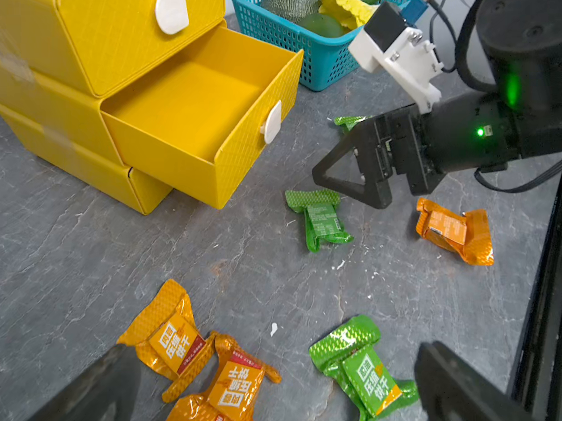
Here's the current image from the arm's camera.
In this wrist-cam shot, is the drawer near column 184, row 120 right of the fingers? No
What's the camera depth reading for the drawer near column 184, row 120? About 13.3 inches from the camera.
